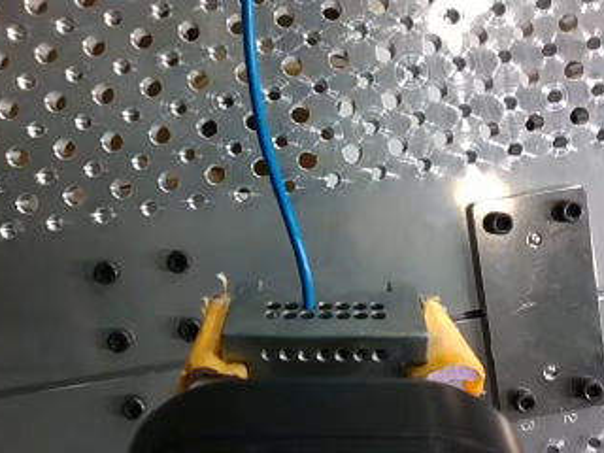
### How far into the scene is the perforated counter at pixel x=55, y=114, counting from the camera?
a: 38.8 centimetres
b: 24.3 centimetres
b

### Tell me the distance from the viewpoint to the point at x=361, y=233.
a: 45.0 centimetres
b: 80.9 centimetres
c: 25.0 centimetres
c

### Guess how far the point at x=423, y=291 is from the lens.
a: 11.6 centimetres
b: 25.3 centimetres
b

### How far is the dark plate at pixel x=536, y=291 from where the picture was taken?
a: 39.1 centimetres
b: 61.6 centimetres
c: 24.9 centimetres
c

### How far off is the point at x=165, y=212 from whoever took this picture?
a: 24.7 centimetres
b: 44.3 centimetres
a

